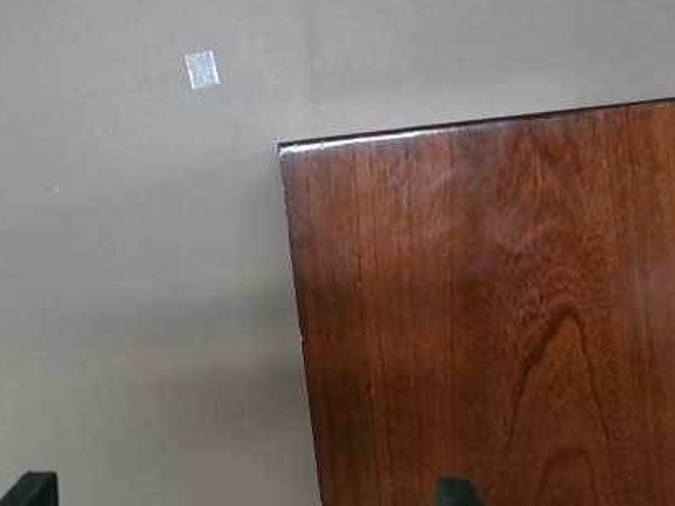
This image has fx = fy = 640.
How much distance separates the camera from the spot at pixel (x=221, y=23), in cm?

Looking through the camera, the spot at pixel (x=221, y=23) is about 54.1 cm away.

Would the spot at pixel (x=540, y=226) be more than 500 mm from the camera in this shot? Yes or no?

No

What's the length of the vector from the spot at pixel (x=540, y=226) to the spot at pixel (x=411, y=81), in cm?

Between the spot at pixel (x=540, y=226) and the spot at pixel (x=411, y=81), the distance is 23.7 cm.

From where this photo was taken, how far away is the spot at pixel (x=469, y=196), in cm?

Relative to the camera, the spot at pixel (x=469, y=196) sits at a depth of 36.7 cm.

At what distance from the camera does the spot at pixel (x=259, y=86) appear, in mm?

From the lens, the spot at pixel (x=259, y=86) is about 551 mm away.

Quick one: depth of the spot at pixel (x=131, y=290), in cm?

The camera sees the spot at pixel (x=131, y=290) at a depth of 56.7 cm.

